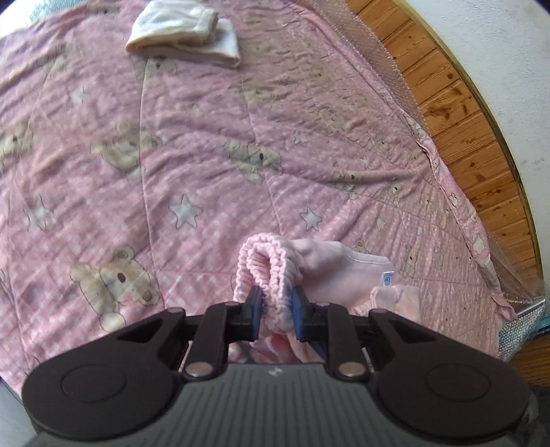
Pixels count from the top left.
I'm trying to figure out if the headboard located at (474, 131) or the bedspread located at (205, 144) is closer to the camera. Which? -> the bedspread
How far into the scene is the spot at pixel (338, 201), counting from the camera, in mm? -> approximately 319 millimetres
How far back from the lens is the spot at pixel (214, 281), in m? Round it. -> approximately 0.20 metres
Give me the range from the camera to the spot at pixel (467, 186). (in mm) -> approximately 583 millimetres
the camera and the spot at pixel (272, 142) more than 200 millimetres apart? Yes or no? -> yes
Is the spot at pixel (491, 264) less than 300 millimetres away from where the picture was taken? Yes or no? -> no
